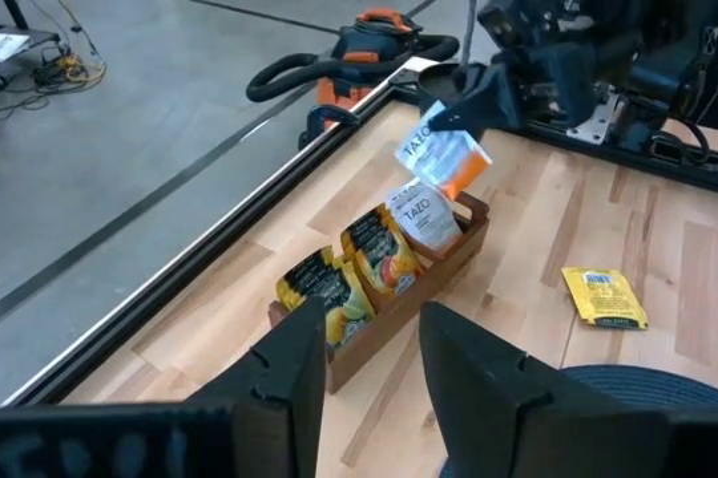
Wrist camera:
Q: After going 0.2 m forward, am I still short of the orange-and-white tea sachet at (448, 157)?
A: yes
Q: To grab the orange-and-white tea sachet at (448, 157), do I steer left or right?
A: right
